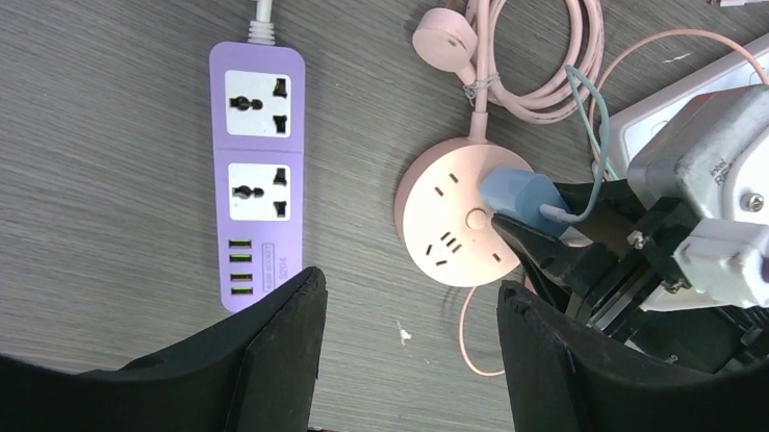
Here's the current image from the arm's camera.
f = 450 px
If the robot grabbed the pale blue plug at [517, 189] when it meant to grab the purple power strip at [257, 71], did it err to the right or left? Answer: right
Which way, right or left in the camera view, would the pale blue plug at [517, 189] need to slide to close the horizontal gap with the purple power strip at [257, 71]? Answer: left
